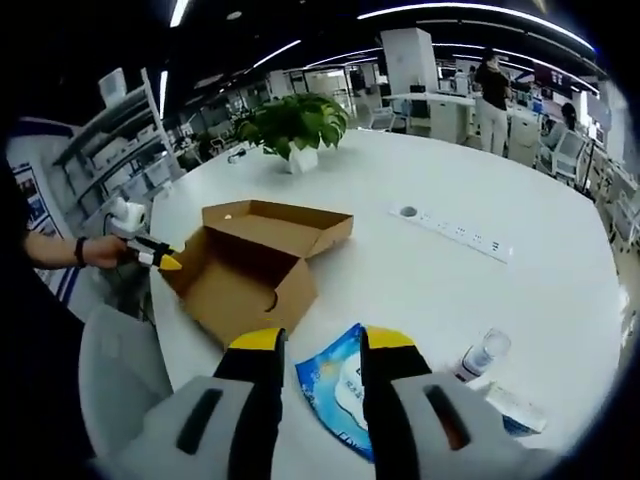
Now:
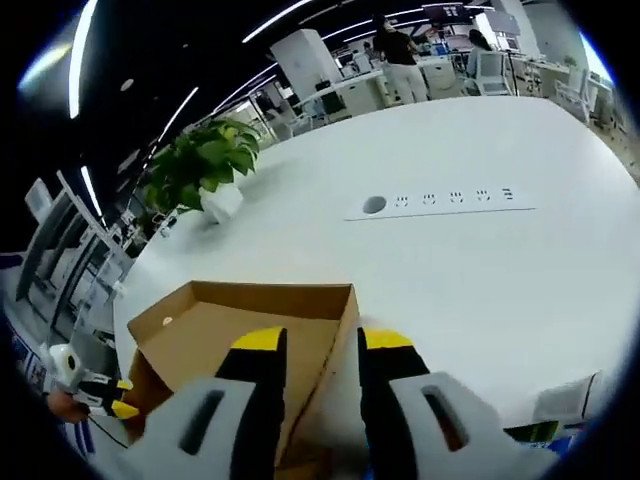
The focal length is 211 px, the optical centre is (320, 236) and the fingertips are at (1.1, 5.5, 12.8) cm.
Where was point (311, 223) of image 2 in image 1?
[364, 204]
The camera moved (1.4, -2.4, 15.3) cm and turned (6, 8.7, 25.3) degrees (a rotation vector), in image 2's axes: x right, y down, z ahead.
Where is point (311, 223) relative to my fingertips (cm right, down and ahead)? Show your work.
Match in image 1: (364, 204)
Lens distortion: small
With the camera's turn undone = (364, 204) rotated by (-6, -8.7, -25.3) degrees = (319, 218)
Shift in x = 319 − 311 = 8 px, too small to triangulate
Depth by eye ≈ 36.1 cm
Right of the camera = (x − centre x) × depth / focal length = (311 − 320) × 36.1 / 211 = -1.5 cm
Down from the camera = (y − centre y) × depth / focal length = (223 − 236) × 36.1 / 211 = -2.2 cm
Offset = (right, down, depth) − fingertips = (-1.5, -2.2, 36.1) − (1.1, 5.5, 12.8) = (-2.6, -7.7, 23.3) cm
Between the fingers? no
